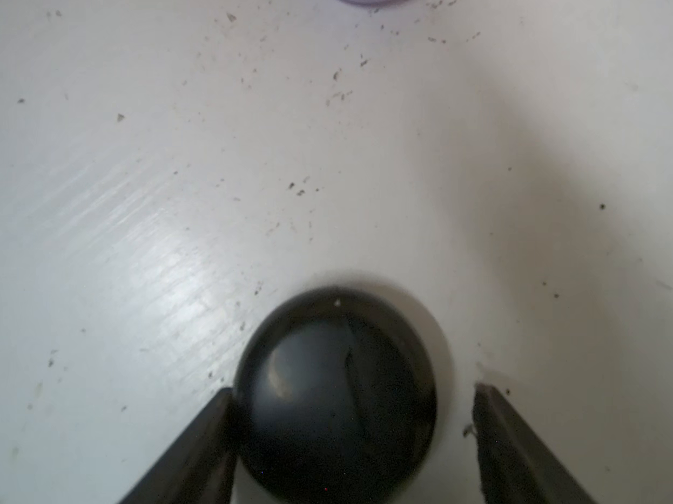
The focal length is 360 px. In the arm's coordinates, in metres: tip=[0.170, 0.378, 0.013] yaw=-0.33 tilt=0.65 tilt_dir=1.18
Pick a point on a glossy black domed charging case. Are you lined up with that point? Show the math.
Glossy black domed charging case: at (332, 447)
Going straight down, the gripper lands at: (354, 408)
Gap right in the image ≈ -0.006 m
Gap up in the image ≈ -0.004 m
Image right, in the arm's axes = (cos(yaw), sin(yaw)) = (cos(-0.33), sin(-0.33)) = (0.946, -0.324)
Image up, in the arm's axes = (-sin(yaw), cos(yaw)) = (0.324, 0.946)
Move = gap right × image right + gap up × image up = -0.006 × (0.946, -0.324) + (-0.004) × (0.324, 0.946) = (-0.007, -0.002) m
Target = tip + move = (0.170, 0.378) + (-0.007, -0.002) = (0.163, 0.376) m
Distance to move = √((-0.007)² + (-0.002)²) = 0.007 m
Lined up (within 0.02 m)? 0.007 < 0.02, so yes
